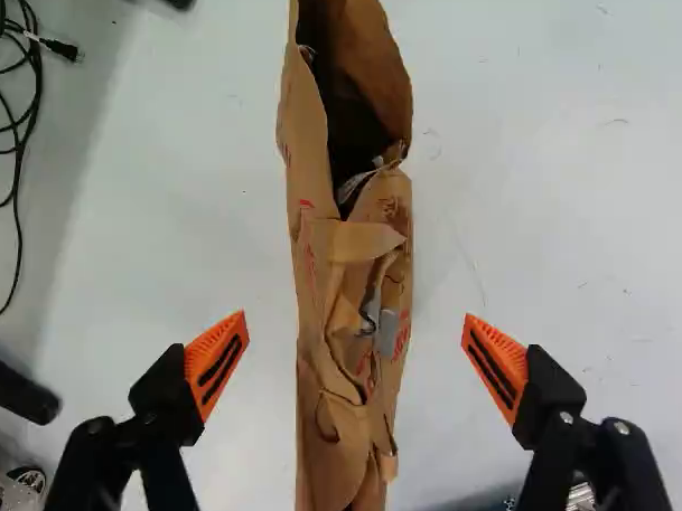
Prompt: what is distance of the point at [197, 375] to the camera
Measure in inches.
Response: The camera is 4.9 in from the point at [197, 375].

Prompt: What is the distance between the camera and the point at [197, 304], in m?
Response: It's 0.510 m away.

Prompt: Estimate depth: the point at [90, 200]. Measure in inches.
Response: 19.8 in, roughly.

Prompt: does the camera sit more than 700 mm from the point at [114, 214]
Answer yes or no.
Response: No

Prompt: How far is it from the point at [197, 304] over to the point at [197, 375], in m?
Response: Straight line: 0.437 m.

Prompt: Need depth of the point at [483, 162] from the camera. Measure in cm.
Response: 40.5 cm or so.

